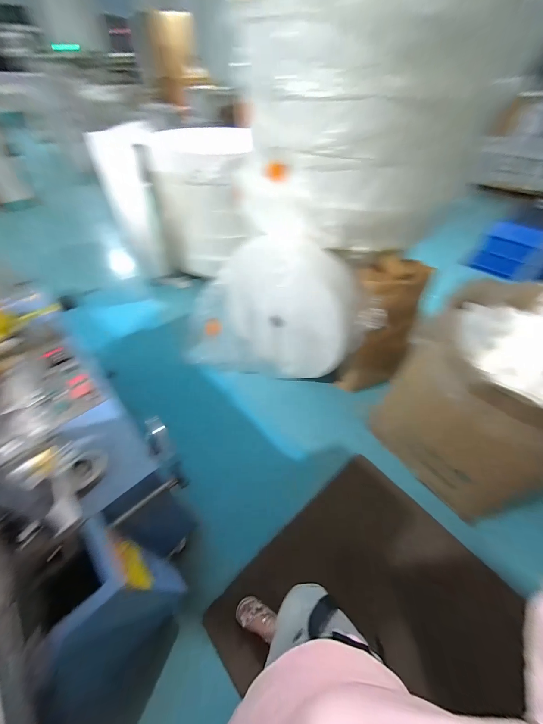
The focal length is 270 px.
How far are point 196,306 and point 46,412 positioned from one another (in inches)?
40.16

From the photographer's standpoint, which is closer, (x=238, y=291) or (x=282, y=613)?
(x=282, y=613)

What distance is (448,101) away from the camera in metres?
1.123

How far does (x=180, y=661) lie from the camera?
3.092ft

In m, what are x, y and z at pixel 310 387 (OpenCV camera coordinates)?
(0.260, 0.170, 1.790)

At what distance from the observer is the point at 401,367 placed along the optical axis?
1438 mm

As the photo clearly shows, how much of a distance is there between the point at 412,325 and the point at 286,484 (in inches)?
48.33

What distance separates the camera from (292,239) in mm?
1477

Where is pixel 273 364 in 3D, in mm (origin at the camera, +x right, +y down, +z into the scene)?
(16, 16, 1768)

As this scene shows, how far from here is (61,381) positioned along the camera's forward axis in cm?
80.3

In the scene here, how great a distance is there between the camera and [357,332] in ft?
5.060

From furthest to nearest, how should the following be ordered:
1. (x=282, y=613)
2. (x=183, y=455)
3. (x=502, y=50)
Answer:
(x=183, y=455) → (x=502, y=50) → (x=282, y=613)

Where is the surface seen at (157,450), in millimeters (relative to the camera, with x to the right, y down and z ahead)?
(-331, 258, 772)

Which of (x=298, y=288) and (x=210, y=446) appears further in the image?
(x=210, y=446)

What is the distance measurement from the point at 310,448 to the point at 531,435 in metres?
1.118

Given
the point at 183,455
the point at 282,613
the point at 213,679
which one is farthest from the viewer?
the point at 183,455

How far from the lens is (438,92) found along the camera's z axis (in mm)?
1118

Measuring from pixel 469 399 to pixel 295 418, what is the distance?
3.240 feet

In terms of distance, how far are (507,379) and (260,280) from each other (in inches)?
48.15

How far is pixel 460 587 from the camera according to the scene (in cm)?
117.3

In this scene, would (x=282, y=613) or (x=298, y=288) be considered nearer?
(x=282, y=613)

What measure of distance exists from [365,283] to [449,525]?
4.256 ft

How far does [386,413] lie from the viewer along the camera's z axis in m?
1.522
